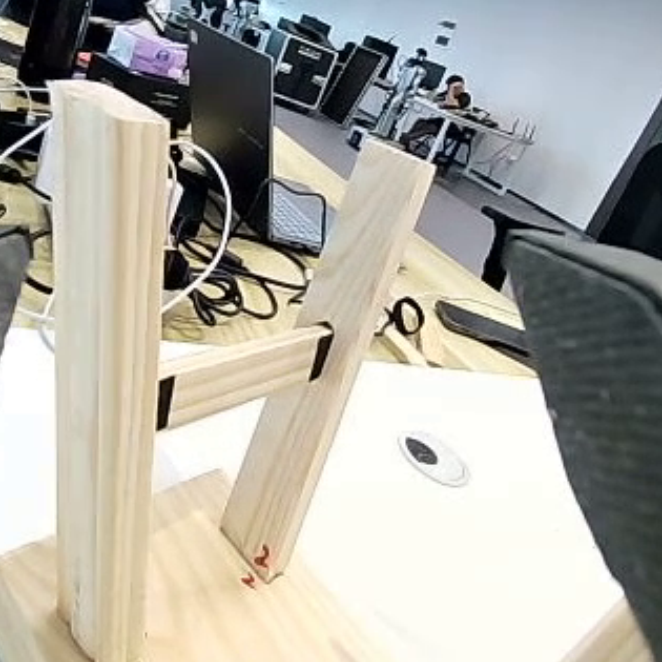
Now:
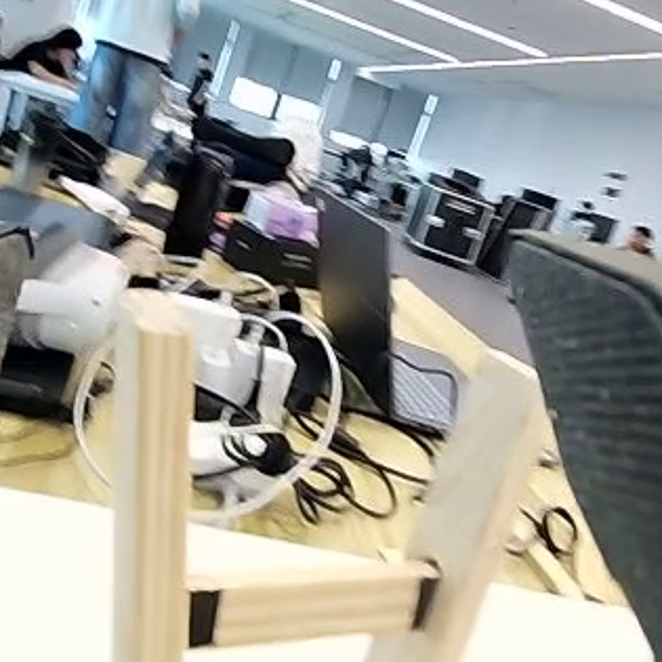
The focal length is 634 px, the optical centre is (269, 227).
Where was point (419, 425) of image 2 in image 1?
[292, 243]
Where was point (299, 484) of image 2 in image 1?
[195, 294]
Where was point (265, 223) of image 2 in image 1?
[130, 59]
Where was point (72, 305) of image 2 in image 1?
out of view
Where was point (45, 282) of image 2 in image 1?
out of view
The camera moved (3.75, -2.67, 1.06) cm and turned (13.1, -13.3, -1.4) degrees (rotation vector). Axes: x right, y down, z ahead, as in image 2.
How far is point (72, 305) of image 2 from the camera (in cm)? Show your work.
Same point in image 1: out of view, so can't triangulate
Depth by eye ~ 57.1 cm
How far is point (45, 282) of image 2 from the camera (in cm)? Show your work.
Same point in image 1: out of view, so can't triangulate
Depth by eye ~ 57.1 cm
